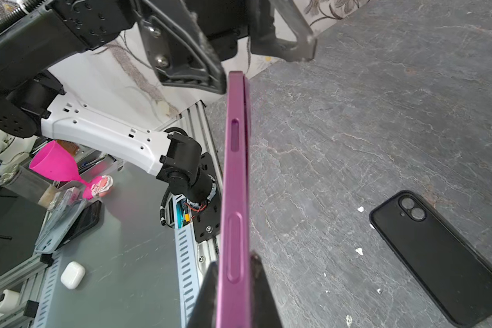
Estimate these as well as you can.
### What's the z-distance of the black case at pixel (x=468, y=289) from the camera, in millimetres? No need to be exact.
about 310 millimeters

### How wide is the black case at pixel (x=468, y=289) where the fingers would close on it, in millimetres? No need to be exact.
about 76 millimeters

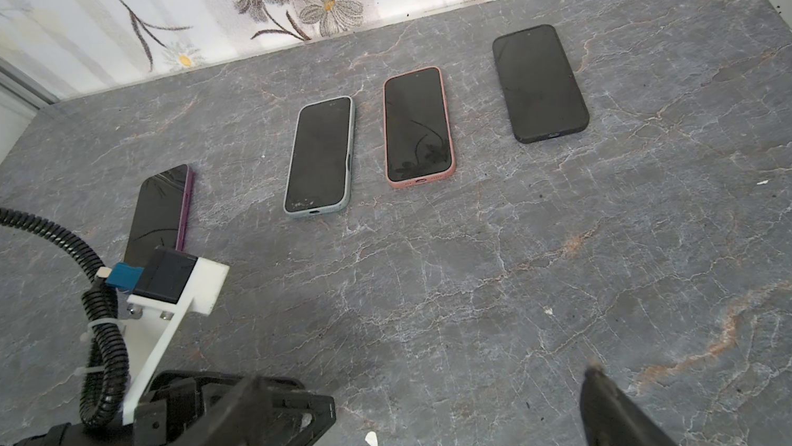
### What's the z-distance of the phone at pixel (x=546, y=106) from the camera, in millimetres? No need to be exact.
about 370 millimeters

### How wide is the phone at pixel (x=546, y=106) where the fingers would close on it, in millimetres? No need to be exact.
about 74 millimeters

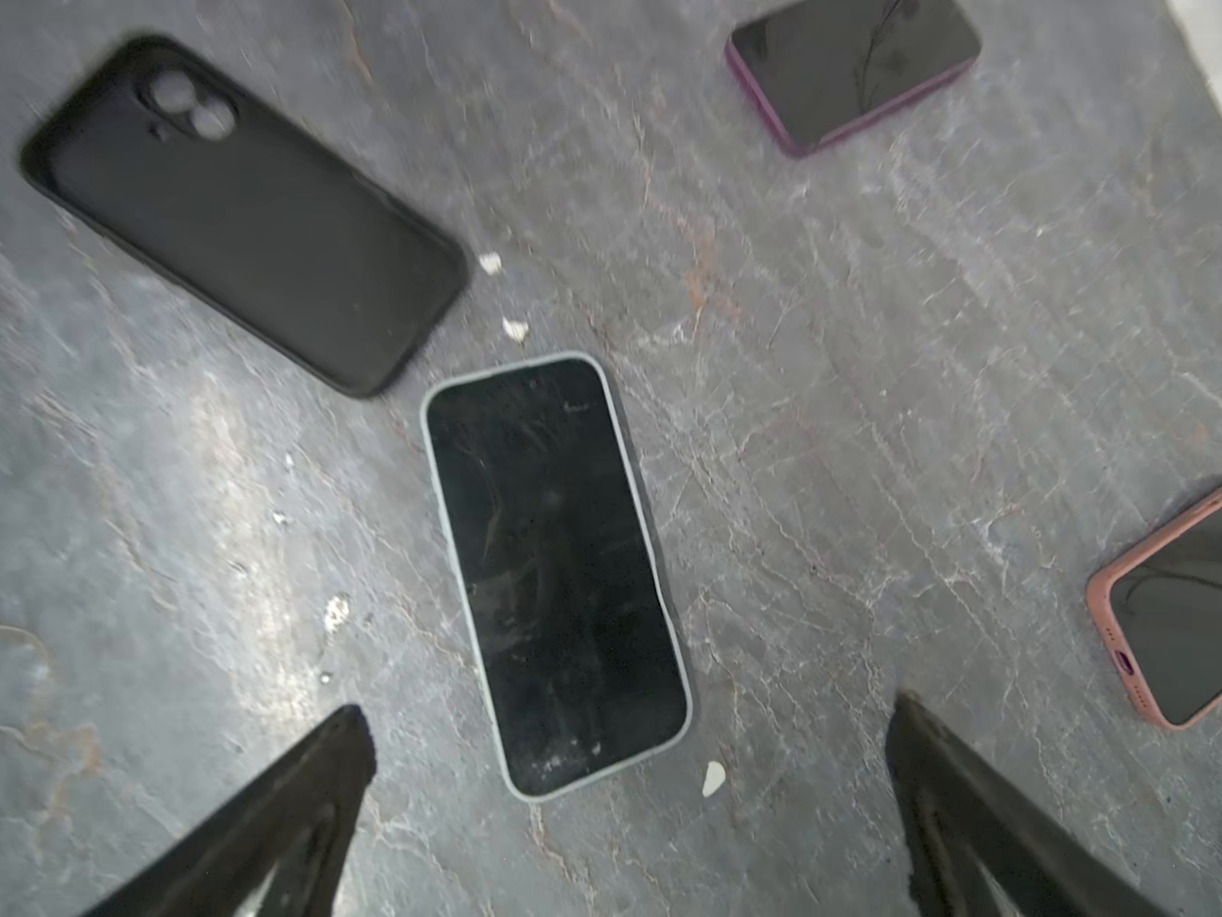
### What's the z-distance of the phone at pixel (x=577, y=651) from the camera, in millimetres? No need to be exact.
about 199 millimeters

